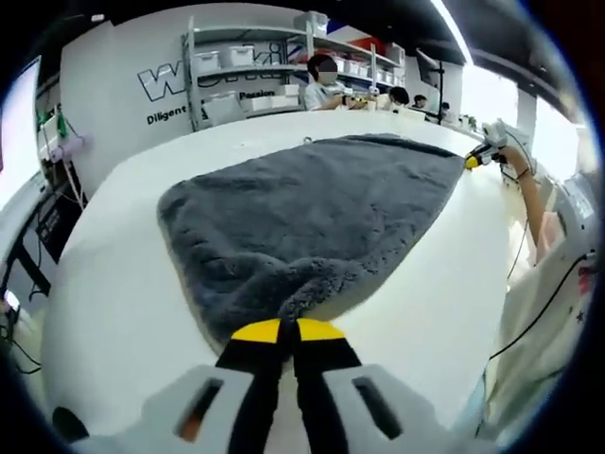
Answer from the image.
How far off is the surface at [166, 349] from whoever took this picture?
3.9 in
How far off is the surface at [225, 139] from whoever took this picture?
22.7 in
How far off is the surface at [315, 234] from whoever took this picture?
7.3 in
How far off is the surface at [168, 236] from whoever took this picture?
7.7 in
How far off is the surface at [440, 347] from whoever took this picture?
3.7 in
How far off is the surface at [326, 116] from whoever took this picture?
36.3 in
